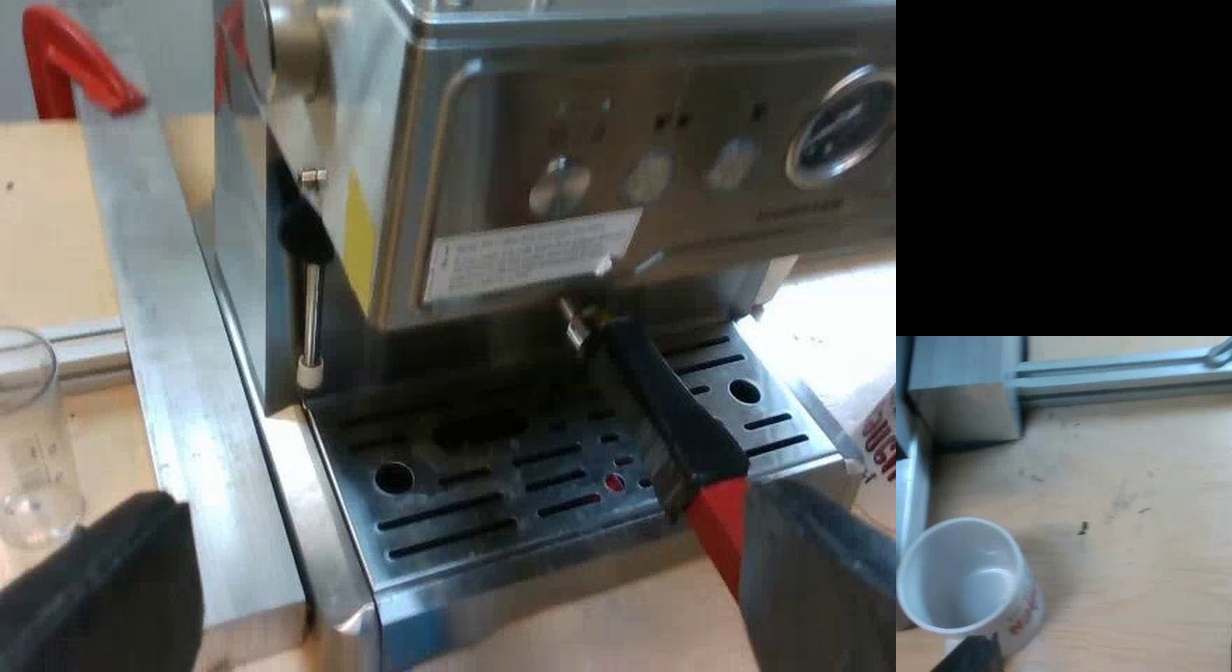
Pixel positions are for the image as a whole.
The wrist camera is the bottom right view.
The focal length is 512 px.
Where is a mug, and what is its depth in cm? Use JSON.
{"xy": [962, 580], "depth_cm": 41.9}
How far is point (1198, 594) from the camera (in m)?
0.422
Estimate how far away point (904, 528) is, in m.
0.400
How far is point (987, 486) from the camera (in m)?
0.469
